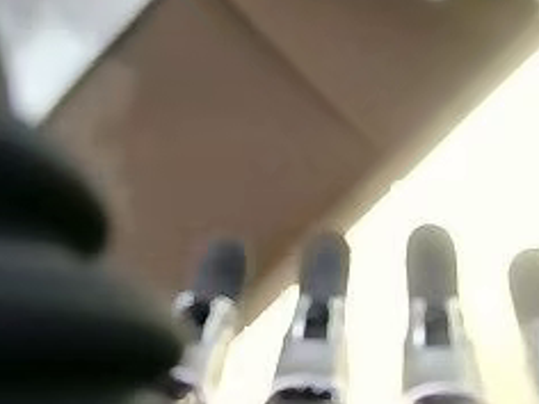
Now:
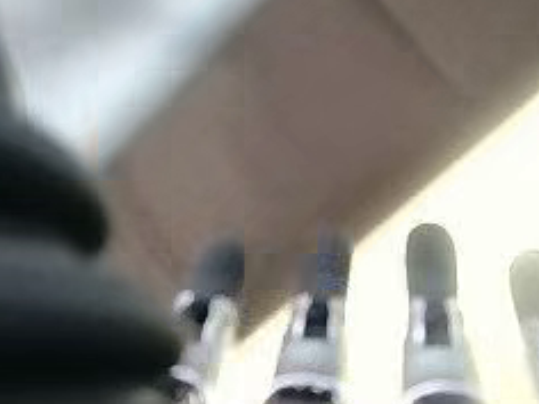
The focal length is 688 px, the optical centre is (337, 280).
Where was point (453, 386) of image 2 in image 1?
on the gripper
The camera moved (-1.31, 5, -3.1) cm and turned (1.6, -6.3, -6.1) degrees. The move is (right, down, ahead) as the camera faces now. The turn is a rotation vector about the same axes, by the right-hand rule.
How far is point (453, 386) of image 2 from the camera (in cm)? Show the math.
Same point in image 1: it moves with the camera, so can't triangulate
Depth by eye: about 10.1 cm
